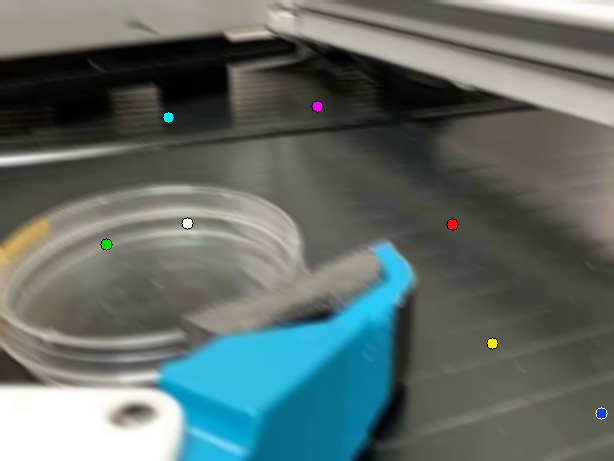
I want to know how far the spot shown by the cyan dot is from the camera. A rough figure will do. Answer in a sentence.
It's roughly 387 millimetres from the lens.
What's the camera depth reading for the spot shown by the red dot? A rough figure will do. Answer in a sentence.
The spot shown by the red dot sits about 263 millimetres away.
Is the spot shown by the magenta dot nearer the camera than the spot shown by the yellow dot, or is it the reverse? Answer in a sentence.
The spot shown by the yellow dot is closer.
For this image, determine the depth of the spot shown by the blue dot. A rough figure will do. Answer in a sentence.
It's about 167 millimetres away.
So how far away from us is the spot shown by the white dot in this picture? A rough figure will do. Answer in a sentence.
The depth is 239 millimetres.
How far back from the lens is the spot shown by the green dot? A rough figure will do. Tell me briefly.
Around 227 millimetres.
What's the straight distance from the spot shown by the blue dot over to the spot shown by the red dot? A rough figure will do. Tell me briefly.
Straight line: 110 millimetres.
